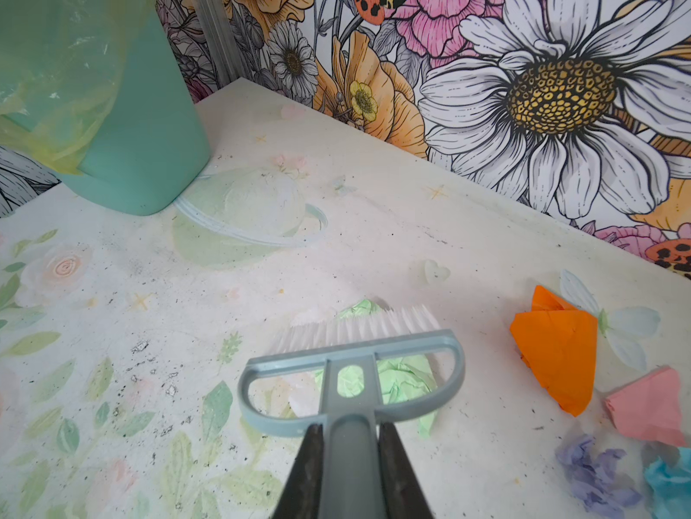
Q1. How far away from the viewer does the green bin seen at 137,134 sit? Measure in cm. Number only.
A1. 38.2

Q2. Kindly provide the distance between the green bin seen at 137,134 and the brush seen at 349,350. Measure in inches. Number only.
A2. 16.3

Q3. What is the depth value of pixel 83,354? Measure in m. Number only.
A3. 0.336

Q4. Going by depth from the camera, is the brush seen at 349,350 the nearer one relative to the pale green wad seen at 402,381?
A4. Yes.

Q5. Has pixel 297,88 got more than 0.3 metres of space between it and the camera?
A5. Yes.

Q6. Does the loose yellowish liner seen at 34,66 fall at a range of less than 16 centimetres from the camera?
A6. No.

